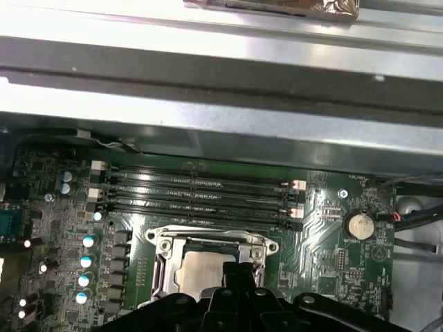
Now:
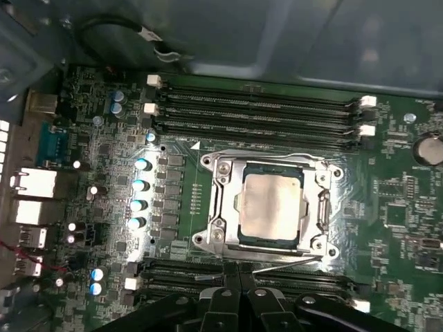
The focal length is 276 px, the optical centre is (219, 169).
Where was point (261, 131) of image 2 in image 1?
[202, 208]
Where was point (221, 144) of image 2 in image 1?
[164, 220]
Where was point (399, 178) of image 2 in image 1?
[331, 250]
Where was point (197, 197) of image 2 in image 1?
[142, 270]
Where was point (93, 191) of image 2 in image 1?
[42, 269]
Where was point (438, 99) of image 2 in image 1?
[370, 176]
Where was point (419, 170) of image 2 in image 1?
[350, 243]
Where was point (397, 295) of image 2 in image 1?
out of view
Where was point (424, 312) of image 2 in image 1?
out of view
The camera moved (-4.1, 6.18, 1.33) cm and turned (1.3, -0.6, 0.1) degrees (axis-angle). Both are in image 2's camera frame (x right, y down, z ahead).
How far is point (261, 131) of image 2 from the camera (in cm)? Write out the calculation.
Match in image 1: (202, 208)
Lens distortion: small
With the camera's turn undone = (202, 208) rotated by (-1.3, 0.6, -0.1) degrees = (205, 214)
Shift in y = 214 - 131 = 83 px
Pixels from centre = 214 - 169 = 45 px
Depth = (focal length × move down - pixels from centre × move ahead) / shift = (276 × 6.18 - 45 × 1.33) / 83 = (1705.68 - 59.85) / 83 = 1645.83 / 83 = 19.8 cm
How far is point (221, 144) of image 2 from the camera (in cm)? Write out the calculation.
Match in image 1: (164, 220)
Lens distortion: small
With the camera's turn undone = (164, 220) rotated by (-1.3, 0.6, -0.1) degrees = (167, 226)
Shift in y = 226 - 144 = 82 px
Pixels from centre = 226 - 169 = 57 px
Depth = (focal length × move down - pixels from centre × move ahead) / shift = (276 × 6.18 - 57 × 1.33) / 82 = (1705.68 - 75.81) / 82 = 1629.87 / 82 = 19.9 cm
